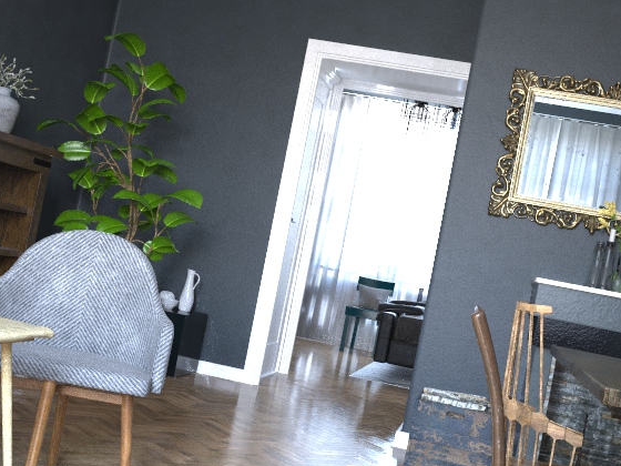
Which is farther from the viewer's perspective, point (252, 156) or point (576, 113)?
point (252, 156)

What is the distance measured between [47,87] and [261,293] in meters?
1.84

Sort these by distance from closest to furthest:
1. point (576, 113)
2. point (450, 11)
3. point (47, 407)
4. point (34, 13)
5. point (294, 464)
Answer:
1. point (47, 407)
2. point (294, 464)
3. point (576, 113)
4. point (34, 13)
5. point (450, 11)

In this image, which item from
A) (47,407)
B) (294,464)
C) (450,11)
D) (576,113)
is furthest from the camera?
(450,11)

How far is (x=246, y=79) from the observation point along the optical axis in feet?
21.4

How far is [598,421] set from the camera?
4.85 metres

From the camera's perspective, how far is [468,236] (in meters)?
5.06

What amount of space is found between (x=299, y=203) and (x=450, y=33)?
162cm

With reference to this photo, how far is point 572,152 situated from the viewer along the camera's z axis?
4972 millimetres

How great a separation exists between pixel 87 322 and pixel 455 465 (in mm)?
1938

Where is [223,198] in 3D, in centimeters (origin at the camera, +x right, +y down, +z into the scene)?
(-57, -23, 649)

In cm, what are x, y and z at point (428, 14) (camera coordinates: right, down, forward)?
(76, -141, 632)

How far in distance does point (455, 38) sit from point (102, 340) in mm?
3754

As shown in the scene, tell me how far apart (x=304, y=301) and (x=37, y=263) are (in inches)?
308

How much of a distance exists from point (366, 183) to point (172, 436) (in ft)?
22.7

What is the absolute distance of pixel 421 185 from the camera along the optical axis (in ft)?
35.4

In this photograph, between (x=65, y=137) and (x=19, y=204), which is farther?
(x=65, y=137)

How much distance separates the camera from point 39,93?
19.3ft

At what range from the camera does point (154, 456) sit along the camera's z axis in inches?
149

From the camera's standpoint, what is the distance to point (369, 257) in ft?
35.7

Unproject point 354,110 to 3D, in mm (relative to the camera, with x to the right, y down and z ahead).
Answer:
(491, -1372, 10990)

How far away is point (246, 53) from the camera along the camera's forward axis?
6.53m

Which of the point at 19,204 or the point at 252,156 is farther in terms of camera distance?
the point at 252,156
